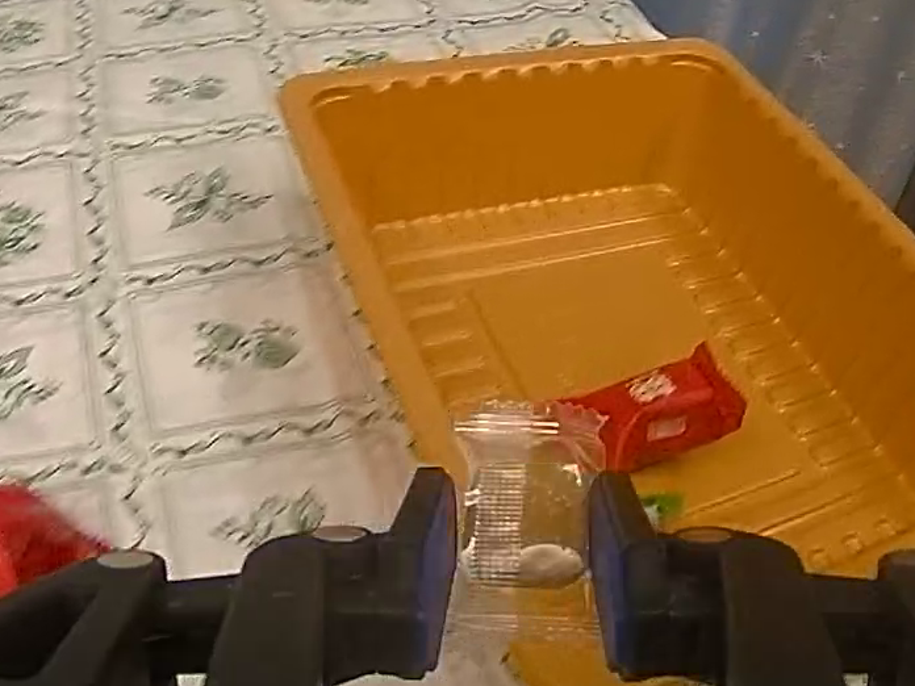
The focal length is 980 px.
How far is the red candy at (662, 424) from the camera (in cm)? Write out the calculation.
Physical size: about 3.0 cm
Edges: (642, 374), (674, 453)
Apparent size = sqrt((674 - 642)^2 + (453 - 374)^2) = 85 px
Depth = focal length * physical size / apparent size = 980 * 3.0 / 85 = 34.6 cm
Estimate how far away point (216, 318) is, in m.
0.36
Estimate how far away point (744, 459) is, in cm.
35.5
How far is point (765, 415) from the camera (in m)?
0.37
